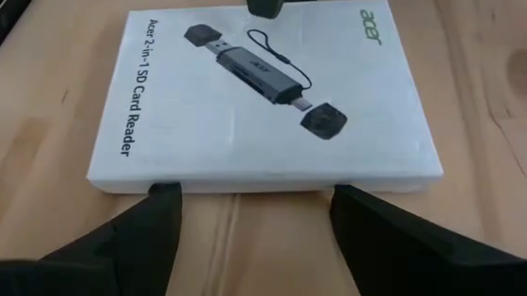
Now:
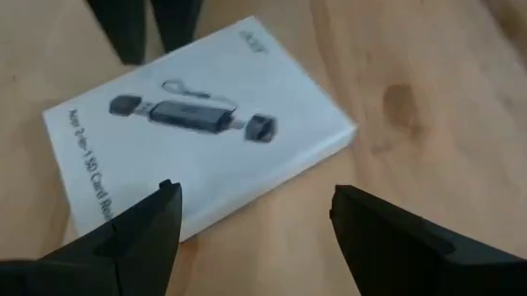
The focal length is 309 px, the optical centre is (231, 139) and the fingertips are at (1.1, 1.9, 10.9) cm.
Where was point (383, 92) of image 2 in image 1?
[508, 55]
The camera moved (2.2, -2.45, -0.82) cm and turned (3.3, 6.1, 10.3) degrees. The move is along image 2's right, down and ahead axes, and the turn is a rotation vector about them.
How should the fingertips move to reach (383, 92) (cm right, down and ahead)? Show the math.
Match in image 1: (508, 55)
Lens distortion: small
Corrected for the turn = (508, 55) rotated by (-3.3, -6.1, -10.3) degrees = (434, 39)
Parallax in y = 39 - 92 = -53 px
Pixels from centre = 39 - 139 = -100 px
Depth = (focal length * move down - pixels from centre * move ahead) / parallax = (309 * (-2.45) - (-100) * (-0.82)) / (-53) = (-757.05 - 82) / (-53) = -839.05 / (-53) = 15.8 cm
Right of the camera = (x - centre x) * depth / focal length = (383 - 231) * 15.8 / 309 = 7.8 cm
Down from the camera = (y - centre y) * depth / focal length = (92 - 139) * 15.8 / 309 = -2.4 cm
From the fingertips = (right, down, depth) - fingertips = (7.8, -2.4, 15.8) - (1.1, 1.9, 10.9) = (6.7, -4.3, 4.9) cm
Between the fingers? no
